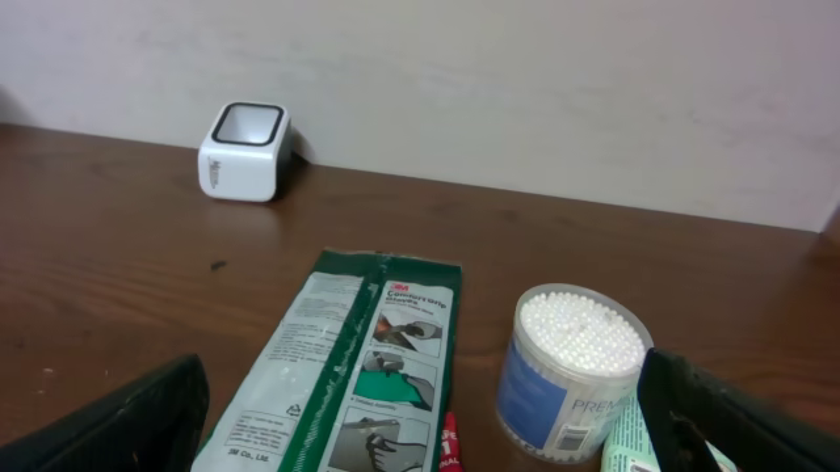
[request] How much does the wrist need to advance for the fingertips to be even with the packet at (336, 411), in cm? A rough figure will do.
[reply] 12 centimetres
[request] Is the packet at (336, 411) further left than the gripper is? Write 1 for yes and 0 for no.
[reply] 1
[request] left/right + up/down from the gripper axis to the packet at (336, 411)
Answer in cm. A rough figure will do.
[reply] 5 centimetres to the left and 13 centimetres down
